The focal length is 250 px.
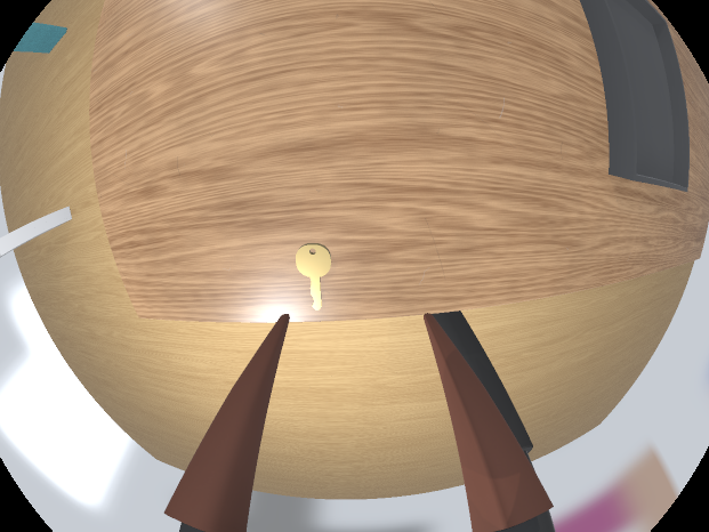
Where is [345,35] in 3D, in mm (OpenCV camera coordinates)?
(-5, -127, 96)

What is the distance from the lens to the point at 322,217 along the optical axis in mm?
141

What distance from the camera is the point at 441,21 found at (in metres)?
0.089

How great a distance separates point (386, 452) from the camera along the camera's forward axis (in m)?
1.742

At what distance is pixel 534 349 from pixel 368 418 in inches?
46.88

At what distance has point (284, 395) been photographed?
1351 mm

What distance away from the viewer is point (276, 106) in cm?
11.3

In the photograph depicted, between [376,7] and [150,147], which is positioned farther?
[150,147]

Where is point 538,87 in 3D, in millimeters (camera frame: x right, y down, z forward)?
(121, -117, 102)

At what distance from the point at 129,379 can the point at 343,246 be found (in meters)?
2.649

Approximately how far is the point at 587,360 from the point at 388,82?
8.419 feet

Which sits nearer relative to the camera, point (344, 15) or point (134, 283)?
point (344, 15)

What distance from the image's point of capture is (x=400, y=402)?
4.541 feet

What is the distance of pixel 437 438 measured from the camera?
1665 millimetres

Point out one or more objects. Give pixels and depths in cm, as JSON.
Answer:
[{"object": "key", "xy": [314, 267], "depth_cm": 15.1}]

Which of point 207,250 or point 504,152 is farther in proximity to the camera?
point 207,250

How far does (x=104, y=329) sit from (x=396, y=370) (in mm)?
2180

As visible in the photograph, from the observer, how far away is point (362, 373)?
1255 mm
